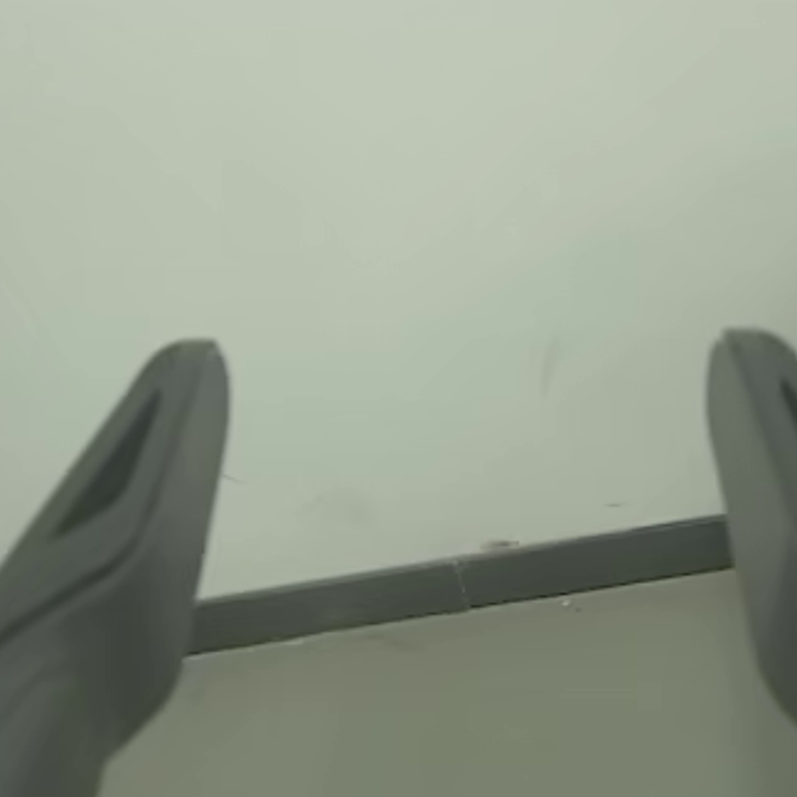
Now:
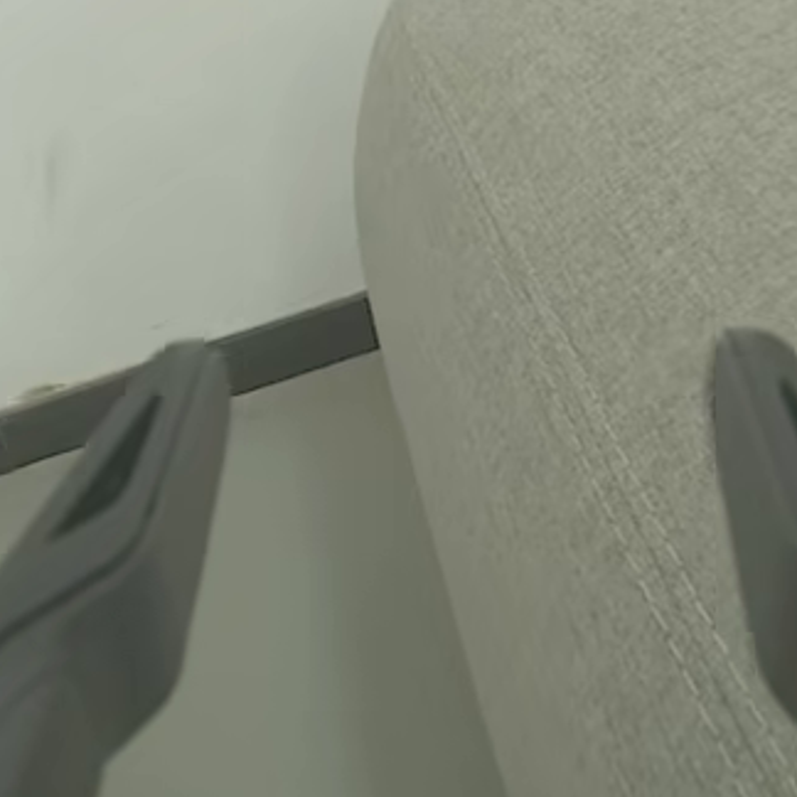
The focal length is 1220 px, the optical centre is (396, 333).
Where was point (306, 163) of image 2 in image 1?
hidden
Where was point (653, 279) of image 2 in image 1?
out of view
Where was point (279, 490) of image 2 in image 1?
[712, 675]
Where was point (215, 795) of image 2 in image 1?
out of view
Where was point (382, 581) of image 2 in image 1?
out of view
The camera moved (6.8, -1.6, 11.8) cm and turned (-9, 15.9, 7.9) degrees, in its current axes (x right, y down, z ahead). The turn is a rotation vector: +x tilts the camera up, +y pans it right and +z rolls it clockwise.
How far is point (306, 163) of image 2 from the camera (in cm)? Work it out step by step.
In image 1: hidden, so can't triangulate
Depth ~ 74.8 cm
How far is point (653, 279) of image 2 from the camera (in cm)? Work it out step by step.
In image 1: out of view, so can't triangulate
Depth ~ 25.3 cm
